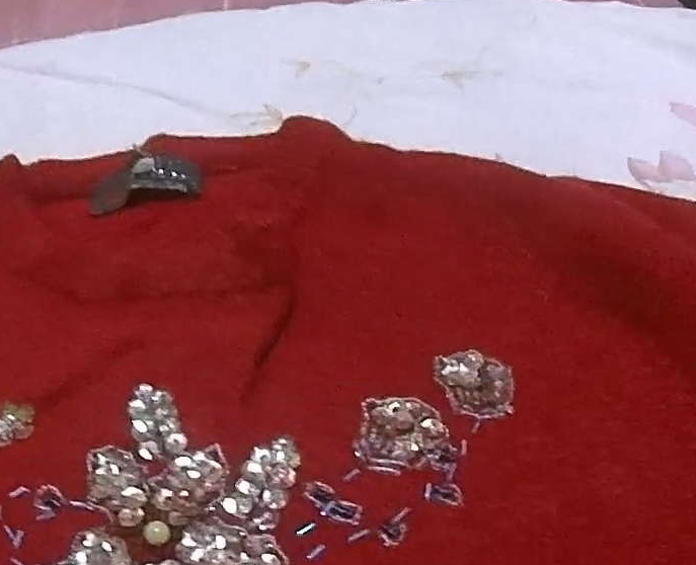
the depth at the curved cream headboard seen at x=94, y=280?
Not visible.
What depth does the camera see the dark label at?
Approximately 26.4 centimetres.
What's the range from the camera to the red sweater seen at x=642, y=409?
Approximately 19.3 centimetres.
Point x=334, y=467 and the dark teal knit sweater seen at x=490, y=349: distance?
Not in frame.
Distance of point x=381, y=368 from the lens?
Approximately 20.2 centimetres.
At which pixel can you see a sequin flower, and how far away, in cm?
x=174, y=521, 16.8 centimetres
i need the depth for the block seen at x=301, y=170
Not in view.
